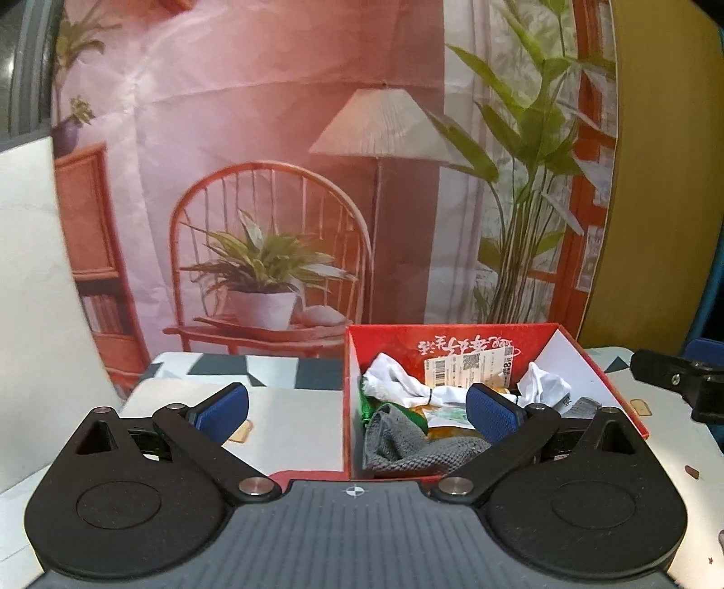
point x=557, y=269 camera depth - 24.2 inches
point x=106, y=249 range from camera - 23.5 inches
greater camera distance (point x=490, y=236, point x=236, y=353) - point x=236, y=353
